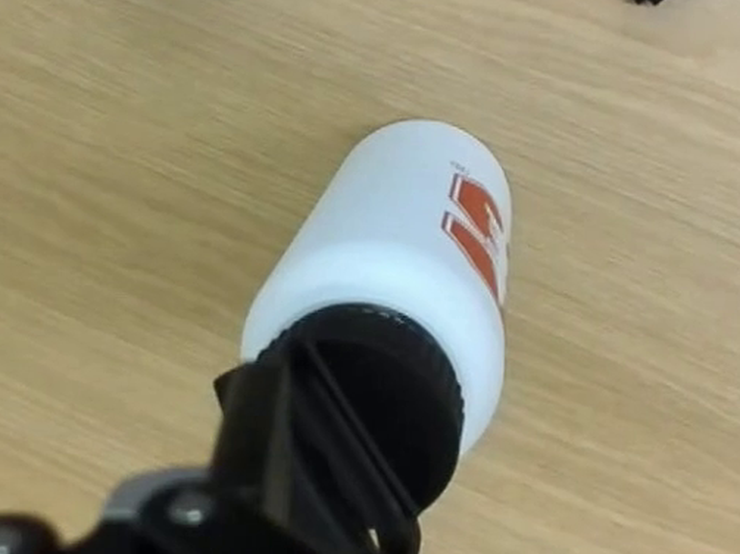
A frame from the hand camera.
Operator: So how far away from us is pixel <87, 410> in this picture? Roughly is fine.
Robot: 24 inches.
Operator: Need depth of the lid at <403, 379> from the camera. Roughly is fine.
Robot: 12 inches.
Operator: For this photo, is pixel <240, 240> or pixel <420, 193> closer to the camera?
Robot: Pixel <420, 193>.
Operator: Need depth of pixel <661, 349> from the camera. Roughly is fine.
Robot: 22 inches.
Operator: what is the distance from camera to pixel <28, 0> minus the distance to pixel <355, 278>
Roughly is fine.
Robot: 8 inches.
